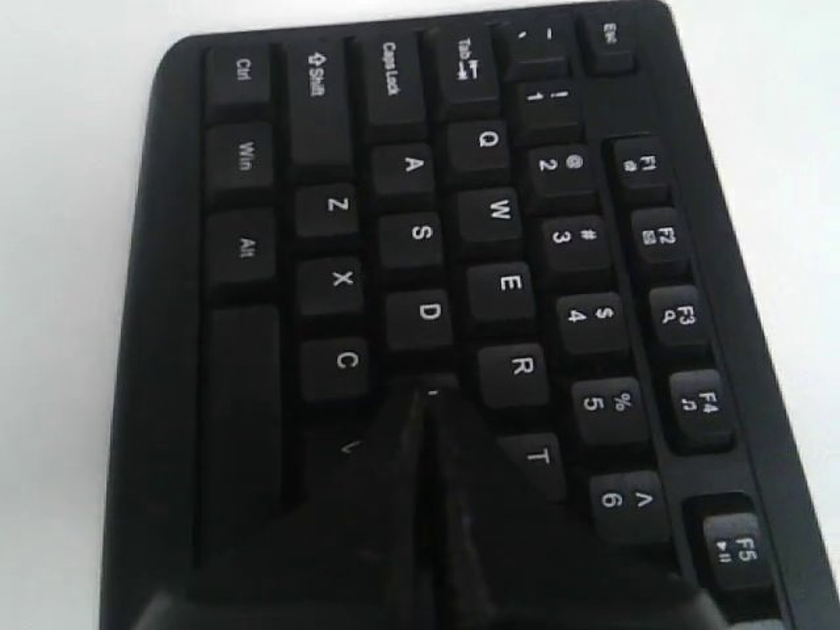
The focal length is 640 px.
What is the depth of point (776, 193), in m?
0.174
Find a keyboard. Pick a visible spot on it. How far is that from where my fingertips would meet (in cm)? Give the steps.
Where the fingertips would meet: at (427, 470), depth ≈ 12.0 cm
Keyboard: at (474, 204), depth ≈ 15.2 cm
Forward = object depth − fingertip depth = 15.2 − 12.0 = 3.2 cm
Right of the fingertips ≈ 1.1 cm
Down from the fingertips ≈ -5.4 cm
Distance = √(forward² + right² + down²) = √(3.2² + 1.1² + (-5.4)²) = 6.4 cm
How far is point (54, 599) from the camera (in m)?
0.138
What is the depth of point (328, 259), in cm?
14.7
